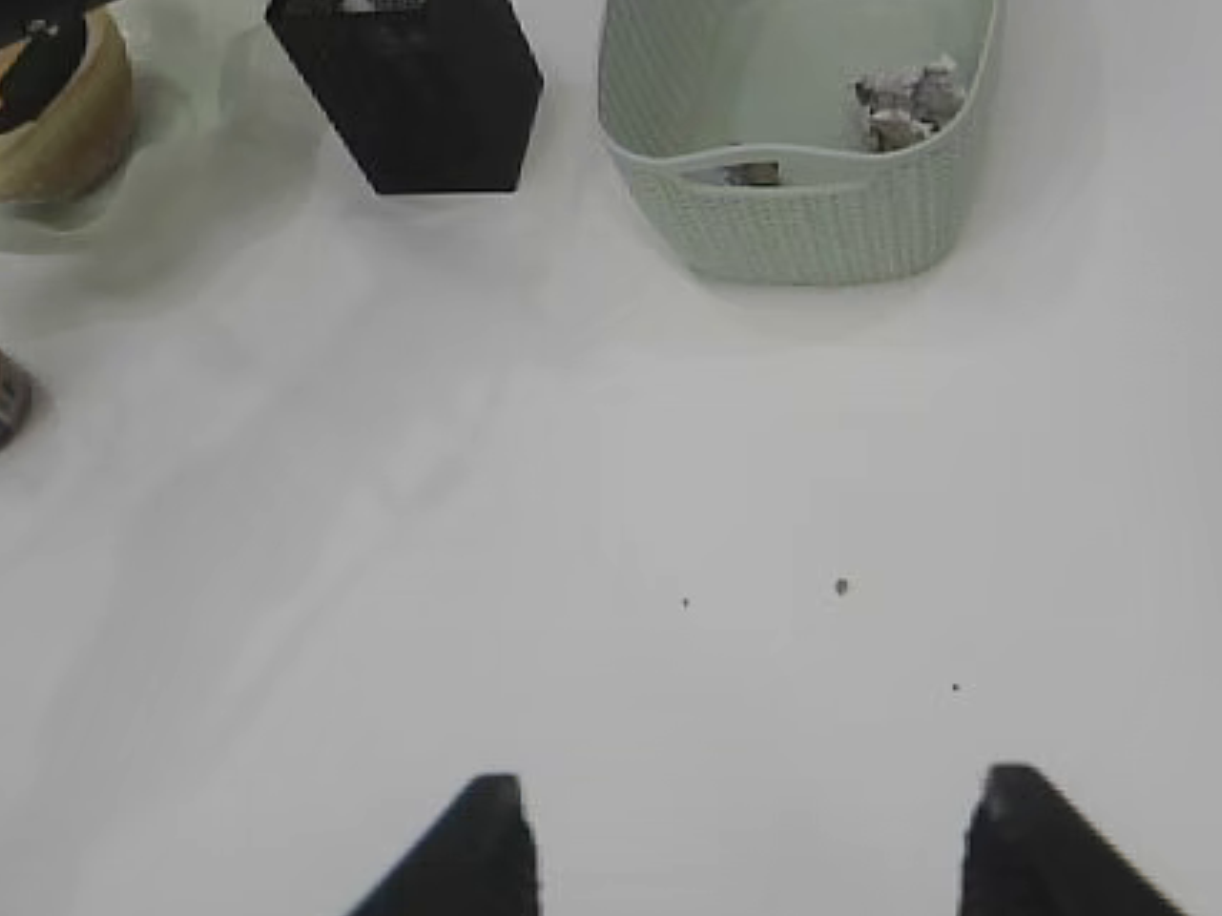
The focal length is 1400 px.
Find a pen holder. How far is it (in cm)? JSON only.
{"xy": [424, 84], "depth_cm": 59.9}
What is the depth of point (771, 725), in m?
0.510
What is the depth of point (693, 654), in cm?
52.9
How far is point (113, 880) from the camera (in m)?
0.532
